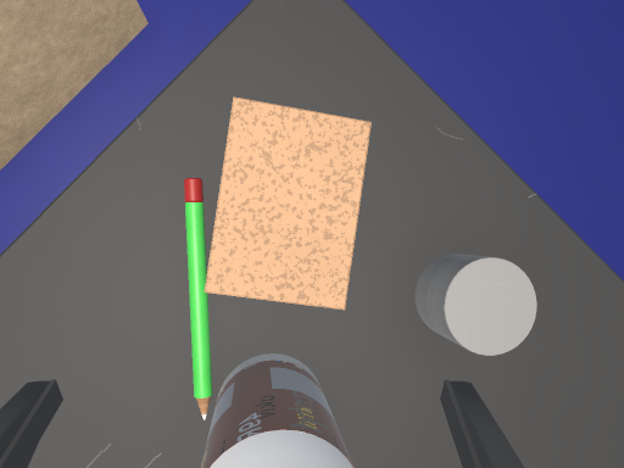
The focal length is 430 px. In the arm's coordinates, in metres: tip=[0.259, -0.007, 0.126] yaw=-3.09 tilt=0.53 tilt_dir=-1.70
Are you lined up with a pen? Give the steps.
Pen: at (198, 293)
Spot straight below the gripper: (255, 286)
Offset right in the picture ≈ -0.034 m
Offset up in the picture ≈ -0.002 m
Picture right, in the arm's axes = (cos(yaw), sin(yaw)) = (cos(-3.09), sin(-3.09)) = (-0.999, -0.052)
Picture up, in the arm's axes = (-sin(yaw), cos(yaw)) = (0.052, -0.999)
Move = offset right * picture right + offset up * picture up = -0.034 * (-0.999, -0.052) + (-0.002) * (0.052, -0.999) = (0.034, 0.004) m
Target = tip + move = (0.259, -0.007) + (0.034, 0.004) = (0.293, -0.003) m
Distance to move = sqrt(0.034^2 + 0.004^2) = 0.034 m
Lined up (within 0.02 m)? 0.034 >= 0.02, so no
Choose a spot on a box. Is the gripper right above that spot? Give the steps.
Box: at (288, 205)
Spot straight below the gripper: (255, 286)
Offset right in the picture ≈ 0.013 m
Offset up in the picture ≈ 0.045 m
Picture right, in the arm's axes = (cos(yaw), sin(yaw)) = (cos(-3.09), sin(-3.09)) = (-0.999, -0.052)
Picture up, in the arm's axes = (-sin(yaw), cos(yaw)) = (0.052, -0.999)
Move = offset right * picture right + offset up * picture up = 0.013 * (-0.999, -0.052) + 0.045 * (0.052, -0.999) = (-0.011, -0.046) m
Target = tip + move = (0.259, -0.007) + (-0.011, -0.046) = (0.248, -0.053) m
Distance to move = sqrt((-0.011)^2 + (-0.046)^2) = 0.047 m
Lined up (within 0.02 m)? 0.047 >= 0.02, so no
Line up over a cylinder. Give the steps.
Cylinder: at (477, 302)
Spot straight below the gripper: (255, 286)
Offset right in the picture ≈ 0.123 m
Offset up in the picture ≈ -0.004 m
Picture right, in the arm's axes = (cos(yaw), sin(yaw)) = (cos(-3.09), sin(-3.09)) = (-0.999, -0.052)
Picture up, in the arm's axes = (-sin(yaw), cos(yaw)) = (0.052, -0.999)
Move = offset right * picture right + offset up * picture up = 0.123 * (-0.999, -0.052) + (-0.004) * (0.052, -0.999) = (-0.123, -0.002) m
Target = tip + move = (0.259, -0.007) + (-0.123, -0.002) = (0.136, -0.009) m
Distance to move = sqrt((-0.123)^2 + (-0.002)^2) = 0.123 m
Lined up before moving (within 0.02 m)? 0.123 >= 0.02, so no
